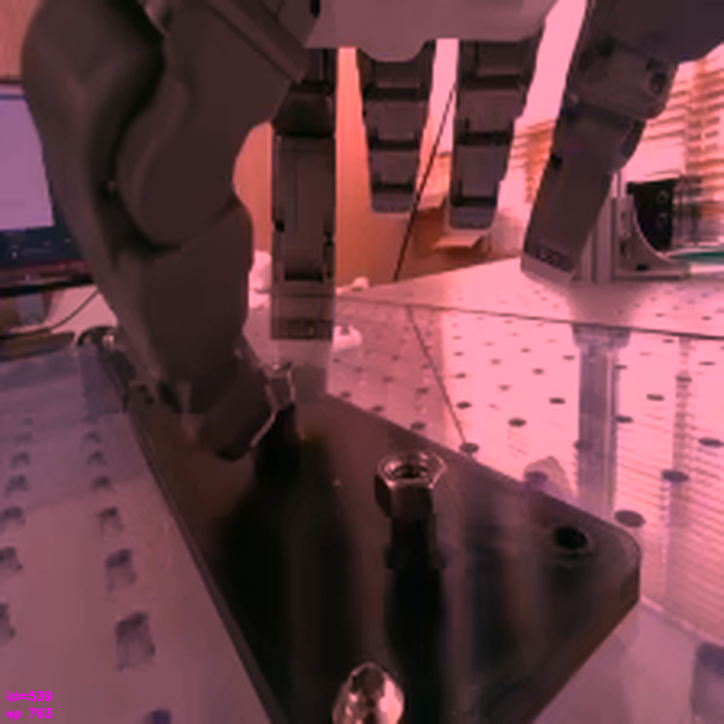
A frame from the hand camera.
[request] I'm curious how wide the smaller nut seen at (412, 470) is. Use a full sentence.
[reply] The width across the smaller nut seen at (412, 470) works out to 1.1 cm.
